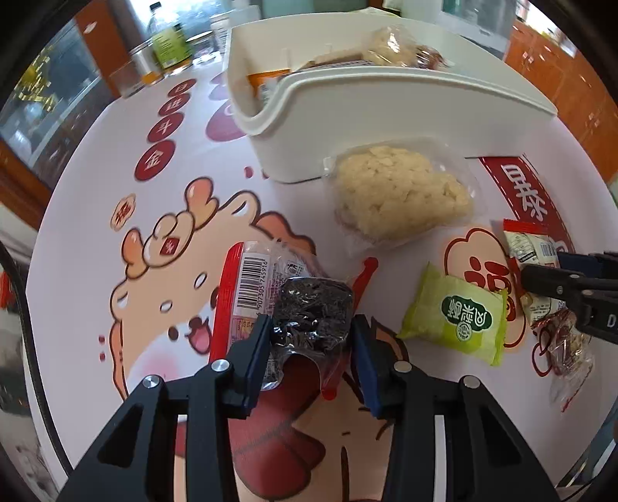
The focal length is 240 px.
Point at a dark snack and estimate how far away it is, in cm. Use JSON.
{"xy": [314, 309], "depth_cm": 11.7}
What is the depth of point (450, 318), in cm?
10.9
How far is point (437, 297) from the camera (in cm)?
11.3
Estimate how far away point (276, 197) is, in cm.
16.5
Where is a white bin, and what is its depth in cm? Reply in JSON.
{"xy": [479, 107], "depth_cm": 10.7}
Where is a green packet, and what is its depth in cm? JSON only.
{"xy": [451, 312], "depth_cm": 11.0}
